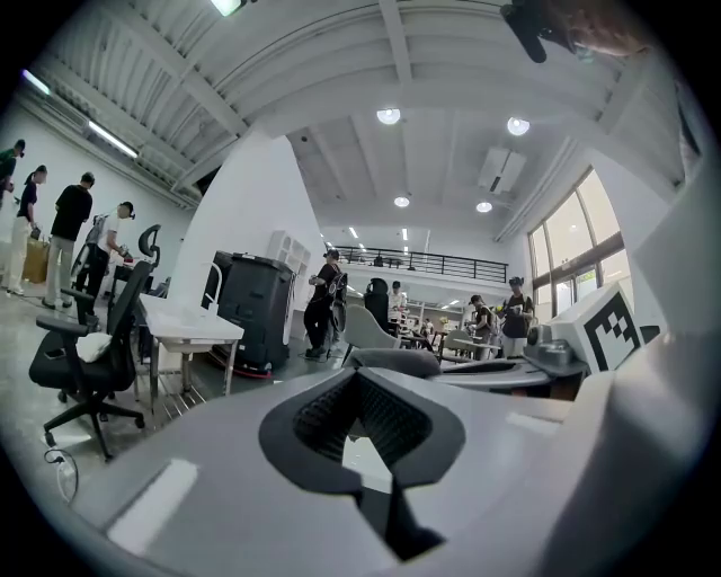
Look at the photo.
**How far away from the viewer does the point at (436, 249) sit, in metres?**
about 6.488 metres

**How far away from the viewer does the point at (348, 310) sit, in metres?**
about 1.178 metres

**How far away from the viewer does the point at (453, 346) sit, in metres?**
about 1.764 metres

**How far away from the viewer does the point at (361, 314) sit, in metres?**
about 1.079 metres

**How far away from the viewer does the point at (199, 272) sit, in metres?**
about 1.092 metres

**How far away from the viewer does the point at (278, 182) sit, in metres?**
about 2.615 metres

